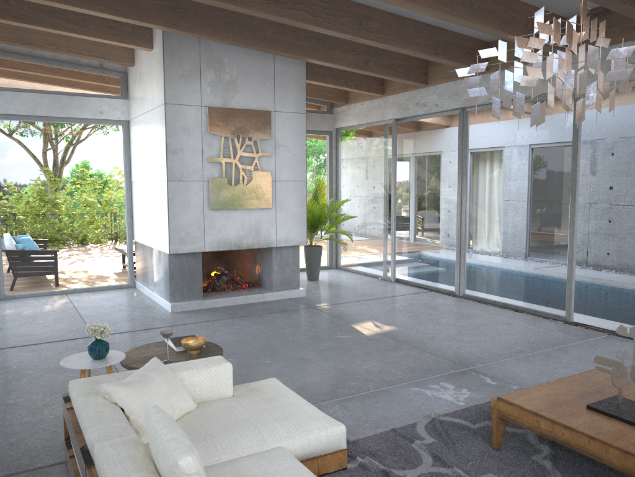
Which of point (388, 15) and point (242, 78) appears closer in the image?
point (388, 15)

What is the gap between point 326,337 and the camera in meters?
5.99

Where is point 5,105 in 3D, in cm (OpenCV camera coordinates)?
(-445, -190, 786)

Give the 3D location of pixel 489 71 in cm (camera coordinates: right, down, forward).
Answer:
(227, -220, 725)

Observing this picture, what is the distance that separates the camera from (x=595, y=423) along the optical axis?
3015 mm

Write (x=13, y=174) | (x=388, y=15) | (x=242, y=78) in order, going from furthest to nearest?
(x=13, y=174) → (x=242, y=78) → (x=388, y=15)

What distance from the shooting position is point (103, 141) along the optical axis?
8.61 meters

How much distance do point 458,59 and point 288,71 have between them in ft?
7.68

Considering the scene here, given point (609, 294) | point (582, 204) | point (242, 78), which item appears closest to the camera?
point (242, 78)

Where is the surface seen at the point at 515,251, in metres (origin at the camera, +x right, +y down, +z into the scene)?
(2.60, 0.18, 7.25)

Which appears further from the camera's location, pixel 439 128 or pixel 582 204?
pixel 582 204

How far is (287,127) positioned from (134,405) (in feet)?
18.1

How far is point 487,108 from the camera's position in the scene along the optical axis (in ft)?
24.6

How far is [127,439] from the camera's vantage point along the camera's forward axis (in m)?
2.45

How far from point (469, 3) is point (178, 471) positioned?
509cm

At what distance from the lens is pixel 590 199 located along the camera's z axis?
1072 centimetres

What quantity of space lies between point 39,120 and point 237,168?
3.18 meters

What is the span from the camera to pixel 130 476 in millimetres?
2137

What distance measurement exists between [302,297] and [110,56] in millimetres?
4498

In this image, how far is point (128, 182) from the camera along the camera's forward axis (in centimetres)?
882

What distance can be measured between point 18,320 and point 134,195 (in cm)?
265

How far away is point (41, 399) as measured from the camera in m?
4.30

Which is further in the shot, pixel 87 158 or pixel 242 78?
pixel 87 158
